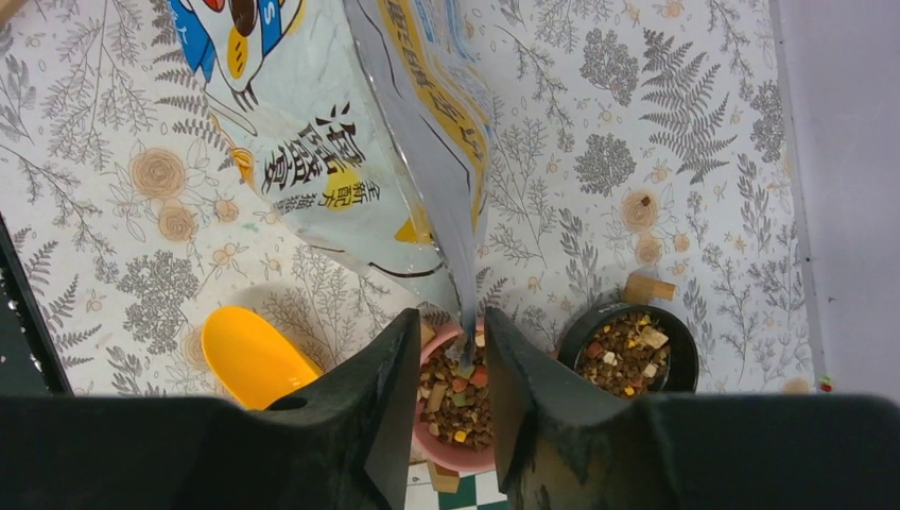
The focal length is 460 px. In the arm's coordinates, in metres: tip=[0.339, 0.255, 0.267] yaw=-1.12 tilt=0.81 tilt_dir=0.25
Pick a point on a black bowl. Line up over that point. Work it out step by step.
Black bowl: pixel (679, 381)
Spot straight below the gripper: (446, 310)
Error right in the picture ≈ 0.263 m
Error up in the picture ≈ -0.124 m
Picture right, in the arm's axes = (cos(yaw), sin(yaw)) = (cos(-1.12), sin(-1.12)) = (0.436, -0.900)
Picture up, in the arm's axes = (-sin(yaw), cos(yaw)) = (0.900, 0.436)
Move = error right × picture right + error up × picture up = 0.263 × (0.436, -0.900) + (-0.124) × (0.900, 0.436) = (0.003, -0.291) m
Goal = tip + move = (0.339, 0.255) + (0.003, -0.291) = (0.342, -0.036) m
Distance to move = √(0.003² + (-0.291)²) = 0.291 m
Already lined up (within 0.02 m)? 0.291 ≥ 0.02, so no
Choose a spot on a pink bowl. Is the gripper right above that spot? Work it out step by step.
Pink bowl: pixel (461, 459)
Spot straight below the gripper: (446, 310)
Error right in the picture ≈ 0.049 m
Error up in the picture ≈ -0.174 m
Picture right, in the arm's axes = (cos(yaw), sin(yaw)) = (cos(-1.12), sin(-1.12)) = (0.436, -0.900)
Picture up, in the arm's axes = (-sin(yaw), cos(yaw)) = (0.900, 0.436)
Move = error right × picture right + error up × picture up = 0.049 × (0.436, -0.900) + (-0.174) × (0.900, 0.436) = (-0.135, -0.120) m
Goal = tip + move = (0.339, 0.255) + (-0.135, -0.120) = (0.204, 0.135) m
Distance to move = √((-0.135)² + (-0.120)²) = 0.181 m
Lined up (within 0.02 m)? 0.181 ≥ 0.02, so no
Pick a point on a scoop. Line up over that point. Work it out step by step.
Scoop: pixel (260, 369)
Spot straight below the gripper: (446, 310)
Error right in the picture ≈ -0.114 m
Error up in the picture ≈ -0.088 m
Picture right, in the arm's axes = (cos(yaw), sin(yaw)) = (cos(-1.12), sin(-1.12)) = (0.436, -0.900)
Picture up, in the arm's axes = (-sin(yaw), cos(yaw)) = (0.900, 0.436)
Move = error right × picture right + error up × picture up = -0.114 × (0.436, -0.900) + (-0.088) × (0.900, 0.436) = (-0.129, 0.064) m
Goal = tip + move = (0.339, 0.255) + (-0.129, 0.064) = (0.210, 0.319) m
Distance to move = √((-0.129)² + 0.064²) = 0.144 m
Already lined up (within 0.02 m)? 0.144 ≥ 0.02, so no
